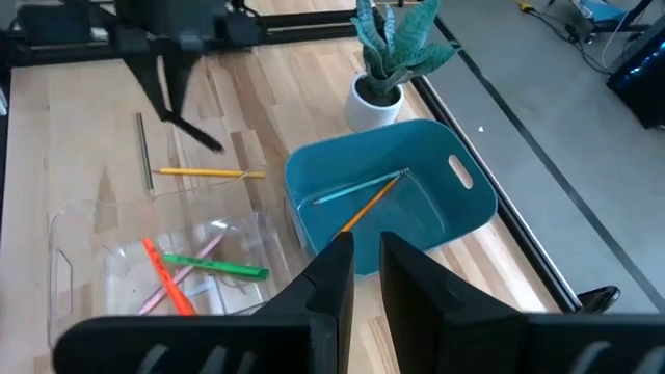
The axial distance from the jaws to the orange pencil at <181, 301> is 0.257 m.
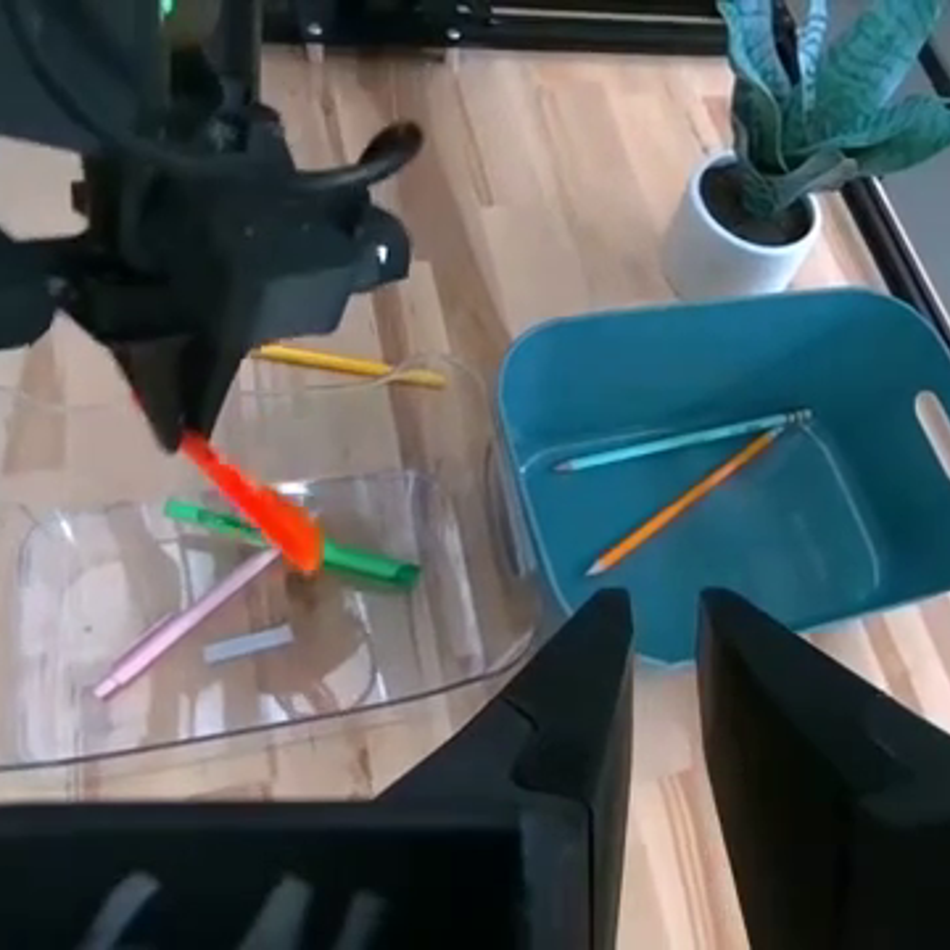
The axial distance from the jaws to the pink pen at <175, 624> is 0.295 m.
